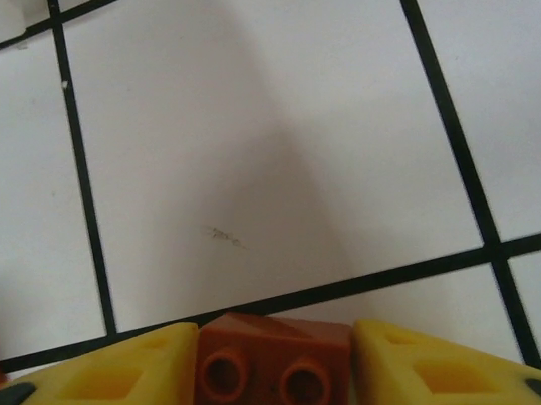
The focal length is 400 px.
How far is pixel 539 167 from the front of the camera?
0.090 metres

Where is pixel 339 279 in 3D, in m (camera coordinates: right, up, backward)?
(0.017, -0.019, -0.097)

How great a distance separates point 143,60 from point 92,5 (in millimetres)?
27

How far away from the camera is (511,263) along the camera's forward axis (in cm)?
8.9

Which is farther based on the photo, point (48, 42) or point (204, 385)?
point (48, 42)

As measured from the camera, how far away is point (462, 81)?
9.5cm

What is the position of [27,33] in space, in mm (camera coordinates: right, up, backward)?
(-78, 54, -124)

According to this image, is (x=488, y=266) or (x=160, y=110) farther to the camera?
(x=160, y=110)

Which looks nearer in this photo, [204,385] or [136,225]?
[204,385]

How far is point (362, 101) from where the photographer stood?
0.326ft

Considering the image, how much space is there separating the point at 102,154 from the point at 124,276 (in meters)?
0.036

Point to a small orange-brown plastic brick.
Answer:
(266, 386)

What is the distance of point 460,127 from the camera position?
3.70 inches

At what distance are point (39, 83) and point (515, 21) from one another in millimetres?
134

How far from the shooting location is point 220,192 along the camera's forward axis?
10.5 centimetres

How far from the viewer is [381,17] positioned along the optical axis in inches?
3.95

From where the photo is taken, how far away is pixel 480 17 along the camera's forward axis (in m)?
0.095

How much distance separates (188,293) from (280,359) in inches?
1.43
